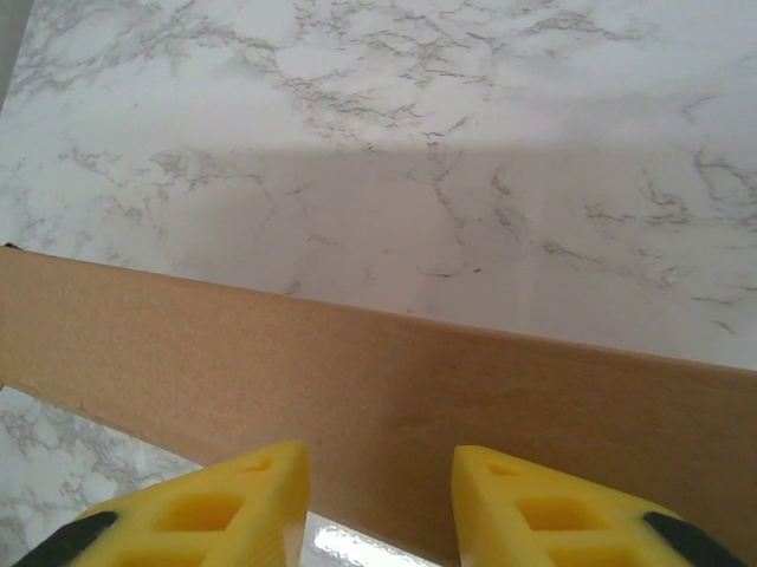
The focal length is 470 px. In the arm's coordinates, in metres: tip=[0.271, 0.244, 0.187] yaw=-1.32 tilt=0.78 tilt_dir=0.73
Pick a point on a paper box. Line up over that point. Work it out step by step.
Paper box: pixel (355, 378)
Going straight down, the gripper lands at: (410, 458)
Offset right in the image ≈ -0.015 m
Offset up in the image ≈ 0.018 m
Image right, in the arm's axes = (cos(yaw), sin(yaw)) = (cos(-1.32), sin(-1.32)) = (0.248, -0.969)
Image up, in the arm's axes = (-sin(yaw), cos(yaw)) = (0.969, 0.248)
Move = offset right × image right + offset up × image up = -0.015 × (0.248, -0.969) + 0.018 × (0.969, 0.248) = (0.014, 0.019) m
Target = tip + move = (0.271, 0.244) + (0.014, 0.019) = (0.285, 0.263) m
Distance to move = √(0.014² + 0.019²) = 0.024 m
Lined up before the move (within 0.02 m)? 0.024 ≥ 0.02, so no
